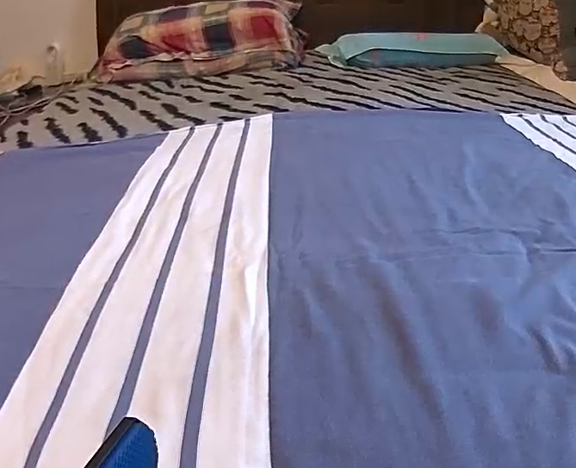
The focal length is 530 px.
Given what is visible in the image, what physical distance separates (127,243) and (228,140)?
1.213 ft

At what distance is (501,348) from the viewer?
338 millimetres

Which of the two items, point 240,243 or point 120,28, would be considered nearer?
point 240,243

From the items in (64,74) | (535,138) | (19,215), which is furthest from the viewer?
(64,74)

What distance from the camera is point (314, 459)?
269 millimetres

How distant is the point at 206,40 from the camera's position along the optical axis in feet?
5.14

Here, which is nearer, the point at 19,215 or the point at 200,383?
the point at 200,383

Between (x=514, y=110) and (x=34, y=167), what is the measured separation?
96.5 centimetres

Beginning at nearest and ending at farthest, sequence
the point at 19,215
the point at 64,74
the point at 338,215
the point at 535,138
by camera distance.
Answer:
the point at 338,215, the point at 19,215, the point at 535,138, the point at 64,74

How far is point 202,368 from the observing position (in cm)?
35.5

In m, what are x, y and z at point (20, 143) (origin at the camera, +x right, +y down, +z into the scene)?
(-0.593, -0.205, 1.054)

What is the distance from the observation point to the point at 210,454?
0.917ft

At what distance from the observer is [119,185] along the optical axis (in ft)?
2.39

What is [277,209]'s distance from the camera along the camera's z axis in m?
0.59

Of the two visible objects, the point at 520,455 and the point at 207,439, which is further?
the point at 207,439

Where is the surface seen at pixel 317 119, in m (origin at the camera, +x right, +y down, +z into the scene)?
(0.051, -0.211, 0.962)

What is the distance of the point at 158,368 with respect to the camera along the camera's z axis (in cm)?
36.0

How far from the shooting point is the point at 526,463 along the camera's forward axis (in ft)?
0.82

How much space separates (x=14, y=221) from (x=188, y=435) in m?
0.49

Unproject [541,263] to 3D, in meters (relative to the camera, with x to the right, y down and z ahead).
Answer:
(0.235, 0.025, 0.455)

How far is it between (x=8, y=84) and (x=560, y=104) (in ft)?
6.63

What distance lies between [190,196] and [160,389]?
35.6cm

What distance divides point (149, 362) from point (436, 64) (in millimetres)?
1447
